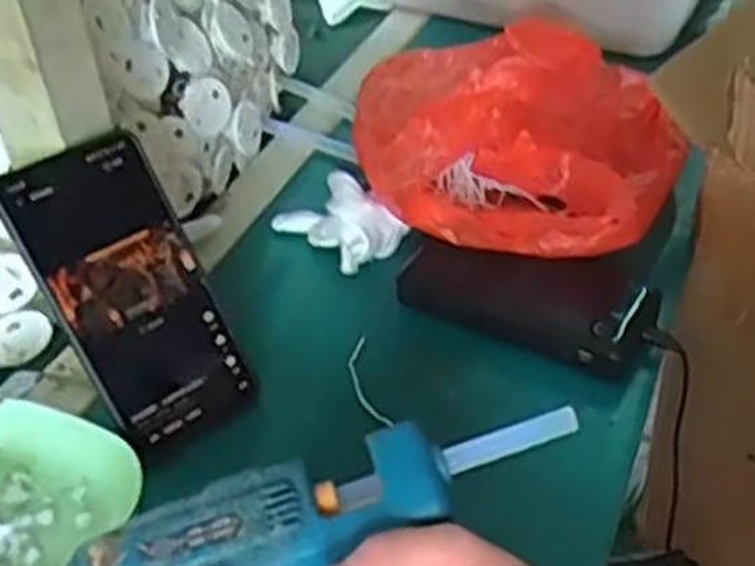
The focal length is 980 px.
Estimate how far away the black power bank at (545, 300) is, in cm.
60.2
